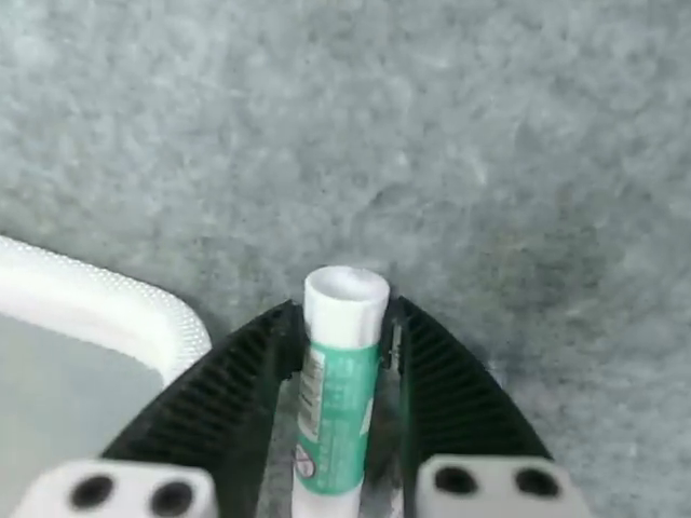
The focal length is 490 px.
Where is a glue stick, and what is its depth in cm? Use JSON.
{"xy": [347, 299], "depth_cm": 11.0}
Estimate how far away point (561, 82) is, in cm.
9.7
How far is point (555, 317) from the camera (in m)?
0.121
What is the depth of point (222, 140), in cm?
10.7
